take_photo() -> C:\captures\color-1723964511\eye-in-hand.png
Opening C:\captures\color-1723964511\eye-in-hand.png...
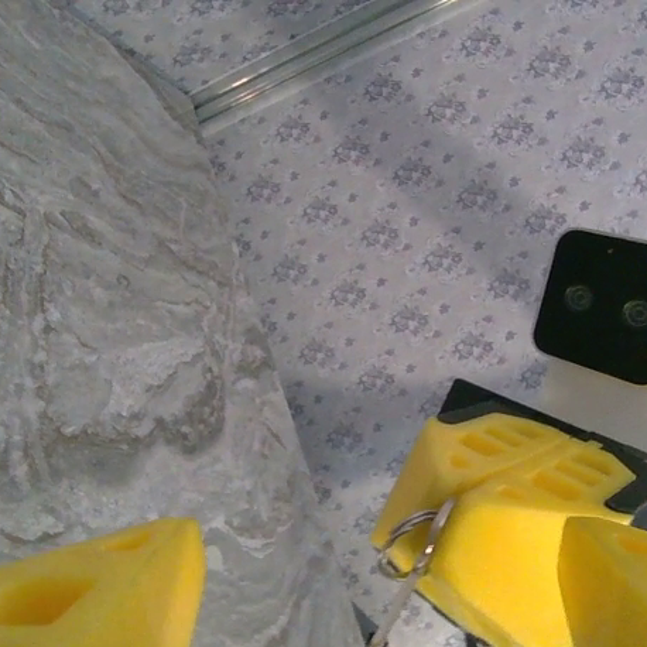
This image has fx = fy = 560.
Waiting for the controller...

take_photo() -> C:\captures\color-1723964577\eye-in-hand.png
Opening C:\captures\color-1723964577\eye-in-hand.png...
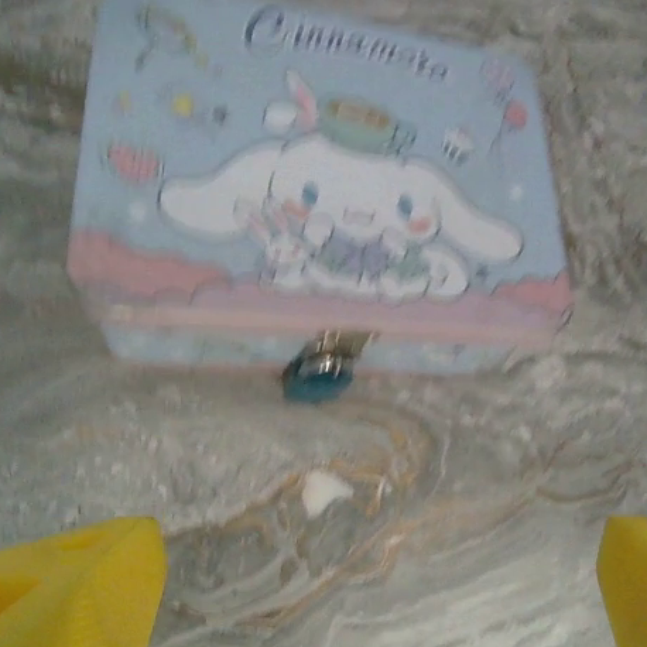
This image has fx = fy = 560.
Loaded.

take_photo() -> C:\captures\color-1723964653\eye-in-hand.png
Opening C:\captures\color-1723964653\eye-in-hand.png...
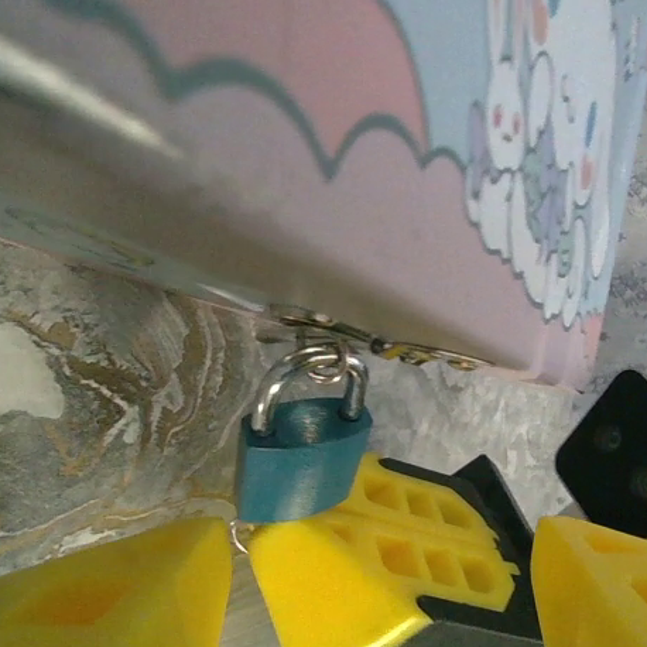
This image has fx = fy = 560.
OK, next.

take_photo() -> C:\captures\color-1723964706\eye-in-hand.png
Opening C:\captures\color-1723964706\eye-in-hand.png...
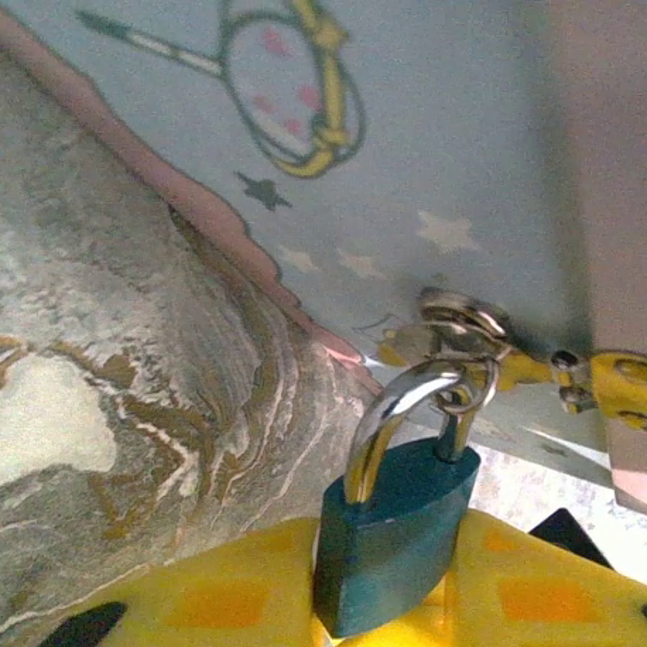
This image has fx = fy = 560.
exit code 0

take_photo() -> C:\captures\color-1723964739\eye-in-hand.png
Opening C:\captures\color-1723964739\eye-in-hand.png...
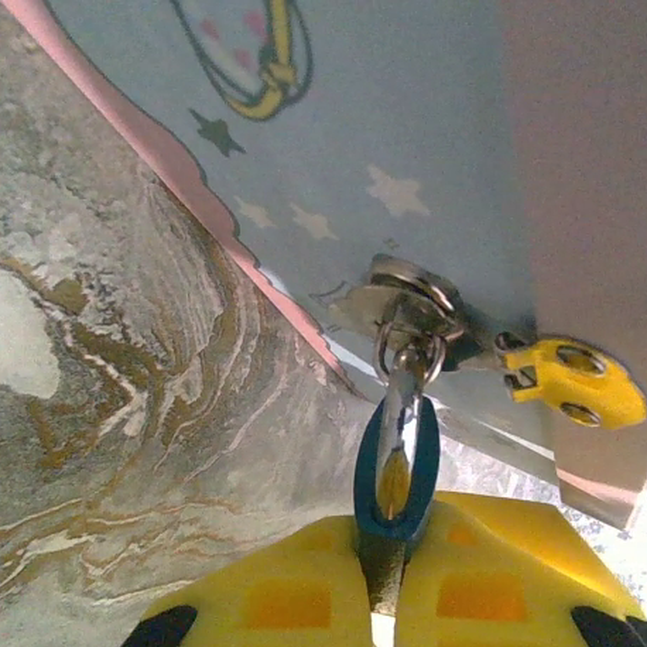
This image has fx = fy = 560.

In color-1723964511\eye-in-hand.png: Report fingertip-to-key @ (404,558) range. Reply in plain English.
The key @ (404,558) is 0.6 inches away.
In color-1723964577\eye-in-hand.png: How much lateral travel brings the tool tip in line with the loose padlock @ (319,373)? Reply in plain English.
0.9 inches left, approximately.
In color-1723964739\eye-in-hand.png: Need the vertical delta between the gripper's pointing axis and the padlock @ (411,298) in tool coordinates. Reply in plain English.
1.7 inches up in the tool frame.
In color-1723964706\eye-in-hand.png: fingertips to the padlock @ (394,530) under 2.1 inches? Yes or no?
Yes
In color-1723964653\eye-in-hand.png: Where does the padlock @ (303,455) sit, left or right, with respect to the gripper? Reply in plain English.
Left!
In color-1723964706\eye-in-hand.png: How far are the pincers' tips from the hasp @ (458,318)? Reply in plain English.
1.9 inches, roughly.
